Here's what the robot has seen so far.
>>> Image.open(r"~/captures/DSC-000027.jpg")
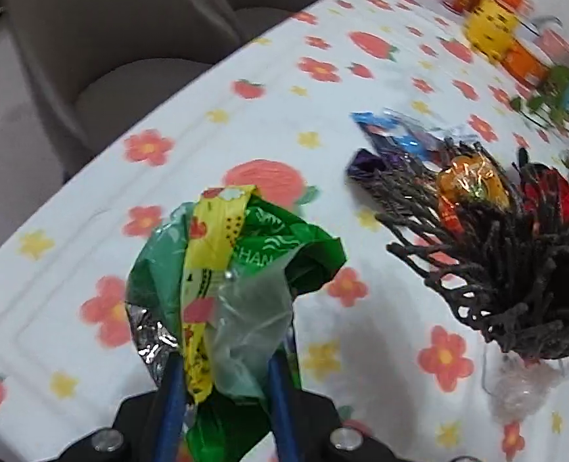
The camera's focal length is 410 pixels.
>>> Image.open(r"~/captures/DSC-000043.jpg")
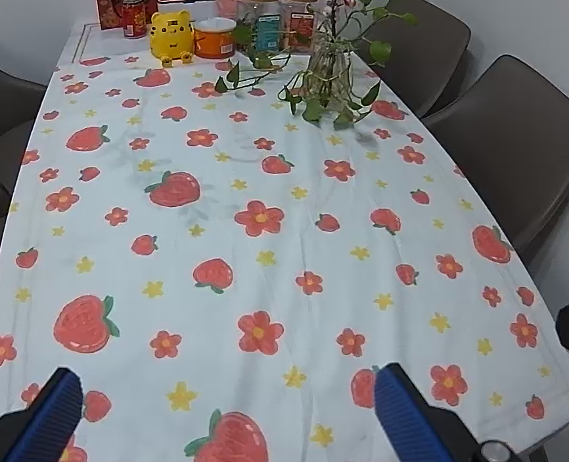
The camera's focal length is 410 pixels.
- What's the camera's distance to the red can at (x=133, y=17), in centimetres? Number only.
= 91.8
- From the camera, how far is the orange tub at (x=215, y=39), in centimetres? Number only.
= 84.6
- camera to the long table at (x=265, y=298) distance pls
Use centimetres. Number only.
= 46.9
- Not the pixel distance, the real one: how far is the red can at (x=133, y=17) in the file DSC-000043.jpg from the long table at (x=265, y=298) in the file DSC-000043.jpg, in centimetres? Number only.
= 87.7
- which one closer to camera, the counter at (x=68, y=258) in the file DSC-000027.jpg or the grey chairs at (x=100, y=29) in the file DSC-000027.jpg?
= counter
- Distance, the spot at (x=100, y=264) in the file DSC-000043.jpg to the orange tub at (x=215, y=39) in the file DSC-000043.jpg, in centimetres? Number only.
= 62.1
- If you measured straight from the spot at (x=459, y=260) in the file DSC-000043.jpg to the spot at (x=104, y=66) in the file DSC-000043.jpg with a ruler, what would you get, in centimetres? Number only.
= 84.9
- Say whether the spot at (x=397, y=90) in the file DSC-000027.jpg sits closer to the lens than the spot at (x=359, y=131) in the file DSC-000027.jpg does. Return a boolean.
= False
